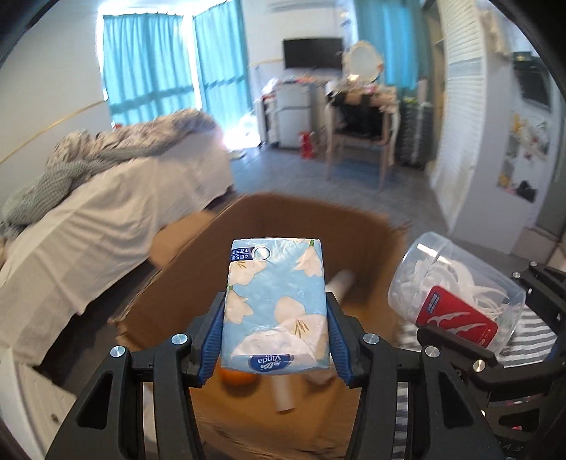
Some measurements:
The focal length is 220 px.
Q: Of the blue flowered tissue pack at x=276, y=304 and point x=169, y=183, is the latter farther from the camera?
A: Yes
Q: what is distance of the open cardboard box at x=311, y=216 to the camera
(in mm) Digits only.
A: 311
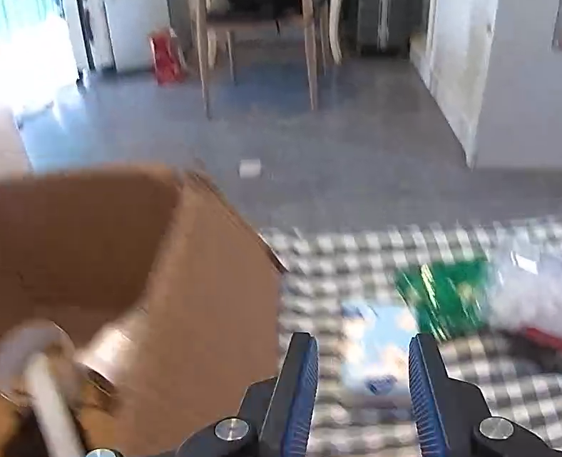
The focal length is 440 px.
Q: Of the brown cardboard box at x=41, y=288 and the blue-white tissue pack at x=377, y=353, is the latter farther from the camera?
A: No
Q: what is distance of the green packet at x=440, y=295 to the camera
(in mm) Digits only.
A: 308
